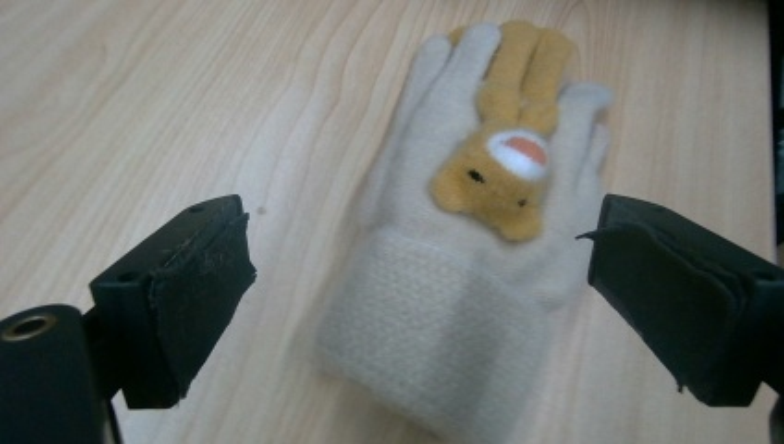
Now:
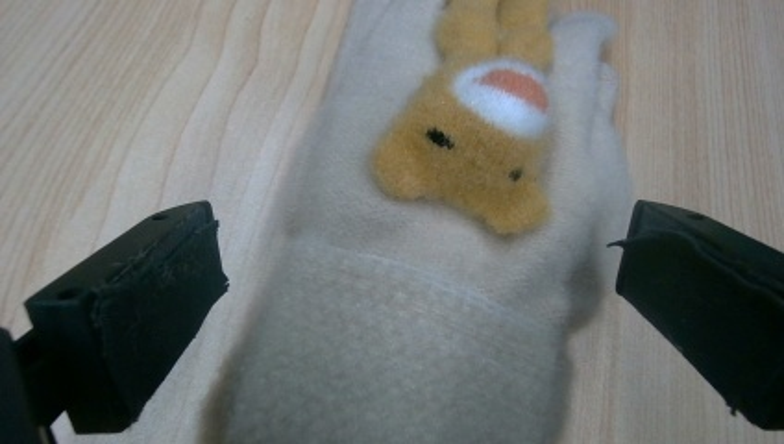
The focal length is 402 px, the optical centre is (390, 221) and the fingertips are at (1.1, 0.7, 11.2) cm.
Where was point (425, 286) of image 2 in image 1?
[459, 266]
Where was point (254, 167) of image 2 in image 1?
[334, 177]
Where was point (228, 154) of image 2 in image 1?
[316, 167]
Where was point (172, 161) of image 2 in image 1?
[275, 169]
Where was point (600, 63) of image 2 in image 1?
[594, 126]
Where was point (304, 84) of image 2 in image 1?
[373, 118]
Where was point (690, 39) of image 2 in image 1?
[673, 109]
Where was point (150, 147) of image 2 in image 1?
[260, 157]
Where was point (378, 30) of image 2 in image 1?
[435, 90]
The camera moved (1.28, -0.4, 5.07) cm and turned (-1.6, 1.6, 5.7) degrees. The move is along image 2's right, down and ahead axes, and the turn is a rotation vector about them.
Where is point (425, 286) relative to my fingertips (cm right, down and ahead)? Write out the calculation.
In image 1: (459, 266)
Lens distortion: small
Without the rotation = (459, 266) rotated by (1.6, -1.6, -5.7) degrees = (451, 248)
Parallax in y = 248 − 286 = -38 px
Pixels from centre = 248 − 221 = 27 px
Depth = (focal length × move down − pixels from centre × move ahead) ÷ parallax = (402 × (-0.4) − 27 × 5.07) ÷ (-38) = (-160.8 − 136.89) ÷ (-38) = -297.69 ÷ (-38) = 7.8 cm
Right of the camera = (x − centre x) × depth ÷ focal length = (425 − 390) × 7.8 ÷ 402 = 0.7 cm
Down from the camera = (y − centre y) × depth ÷ focal length = (286 − 221) × 7.8 ÷ 402 = 1.3 cm
Offset = (right, down, depth) − fingertips = (0.7, 1.3, 7.8) − (1.1, 0.7, 11.2) = (-0.4, 0.6, -3.4) cm
Between the fingers? maybe
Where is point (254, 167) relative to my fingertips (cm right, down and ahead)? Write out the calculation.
In image 1: (334, 177)
Lens distortion: small
Without the rotation = (334, 177) rotated by (1.6, -1.6, -5.7) degrees = (318, 172)
Parallax in x = 318 − 254 = 64 px
Pixels from centre = 318 − 390 = -72 px
Depth = (focal length × move right − pixels from centre × move ahead) ÷ parallax = (402 × 1.28 − (-72) × 5.07) ÷ 64 = (514.56 − (-365.04)) ÷ 64 = 879.6 ÷ 64 = 13.7 cm
Right of the camera = (x − centre x) × depth ÷ focal length = (254 − 390) × 13.7 ÷ 402 = -4.6 cm
Down from the camera = (y − centre y) × depth ÷ focal length = (167 − 221) × 13.7 ÷ 402 = -1.8 cm
Offset = (right, down, depth) − fingertips = (-4.6, -1.8, 13.7) − (1.1, 0.7, 11.2) = (-5.7, -2.5, 2.5) cm
Between the fingers? no
